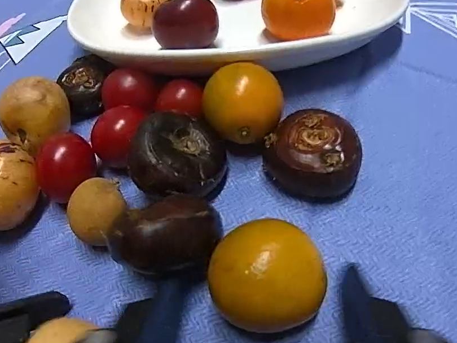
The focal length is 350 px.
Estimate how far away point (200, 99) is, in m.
0.160
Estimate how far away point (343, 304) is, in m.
0.115
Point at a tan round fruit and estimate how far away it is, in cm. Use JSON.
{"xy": [32, 108], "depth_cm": 14.6}
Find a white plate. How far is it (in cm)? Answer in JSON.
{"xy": [373, 4], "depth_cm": 22.5}
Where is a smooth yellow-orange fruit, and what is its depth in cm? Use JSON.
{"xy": [267, 282], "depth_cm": 9.4}
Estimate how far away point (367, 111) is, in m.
0.176
